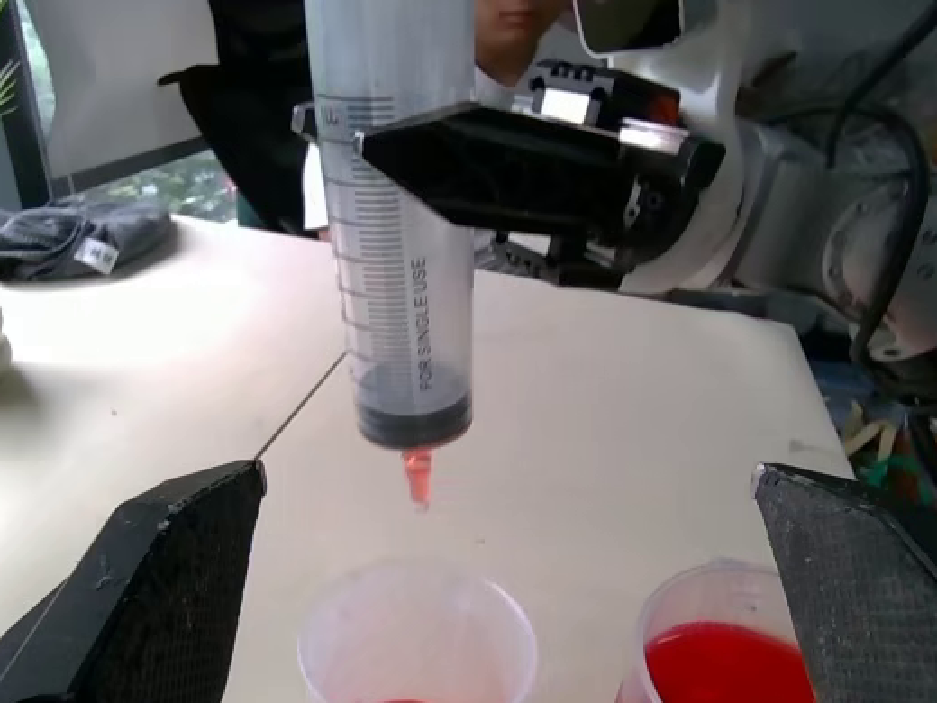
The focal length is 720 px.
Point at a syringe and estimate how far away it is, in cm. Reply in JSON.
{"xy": [391, 62], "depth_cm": 17.2}
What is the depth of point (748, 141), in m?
0.24
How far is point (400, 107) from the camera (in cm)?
17.6
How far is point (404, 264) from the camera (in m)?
0.20
